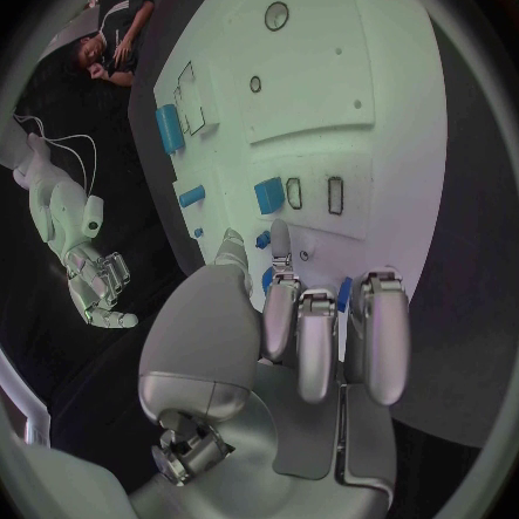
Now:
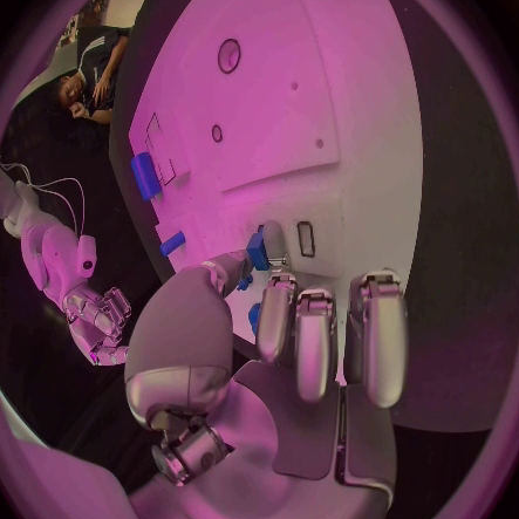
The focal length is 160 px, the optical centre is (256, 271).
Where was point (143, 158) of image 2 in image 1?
[168, 110]
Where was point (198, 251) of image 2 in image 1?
[217, 208]
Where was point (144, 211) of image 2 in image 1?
[161, 169]
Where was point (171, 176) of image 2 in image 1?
[200, 124]
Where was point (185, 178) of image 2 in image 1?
[213, 130]
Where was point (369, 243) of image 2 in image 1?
[396, 209]
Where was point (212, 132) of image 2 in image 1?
[250, 83]
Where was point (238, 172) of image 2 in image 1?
[273, 123]
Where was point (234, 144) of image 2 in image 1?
[273, 96]
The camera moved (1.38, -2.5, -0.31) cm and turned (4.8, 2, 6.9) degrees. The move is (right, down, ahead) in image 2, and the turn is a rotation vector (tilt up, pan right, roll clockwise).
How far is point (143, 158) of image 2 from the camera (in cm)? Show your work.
In image 1: (168, 110)
Lens distortion: too large to triangulate
Depth ≈ 18.6 cm
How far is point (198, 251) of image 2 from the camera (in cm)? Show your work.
In image 1: (217, 208)
Lens distortion: too large to triangulate
Depth ≈ 23.3 cm
